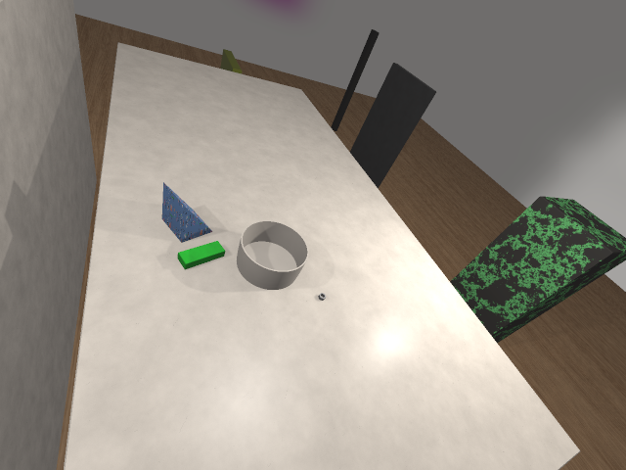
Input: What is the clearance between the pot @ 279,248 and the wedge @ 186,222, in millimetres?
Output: 84 mm
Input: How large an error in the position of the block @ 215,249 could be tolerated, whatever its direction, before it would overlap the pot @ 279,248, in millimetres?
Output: 28 mm
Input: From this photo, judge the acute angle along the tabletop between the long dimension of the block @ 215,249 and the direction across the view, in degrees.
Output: 42°
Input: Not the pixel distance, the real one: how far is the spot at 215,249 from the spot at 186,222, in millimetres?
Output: 87 mm
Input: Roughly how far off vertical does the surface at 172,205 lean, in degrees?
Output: 0°
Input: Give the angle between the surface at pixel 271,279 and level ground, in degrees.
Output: 88°
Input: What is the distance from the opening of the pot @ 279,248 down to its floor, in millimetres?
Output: 70 mm
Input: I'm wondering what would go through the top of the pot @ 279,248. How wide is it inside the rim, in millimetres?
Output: 156 mm
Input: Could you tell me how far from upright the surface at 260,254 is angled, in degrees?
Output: 90°
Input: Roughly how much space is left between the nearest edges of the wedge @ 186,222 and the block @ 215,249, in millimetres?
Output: 40 mm
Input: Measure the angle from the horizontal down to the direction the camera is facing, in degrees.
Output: 39°
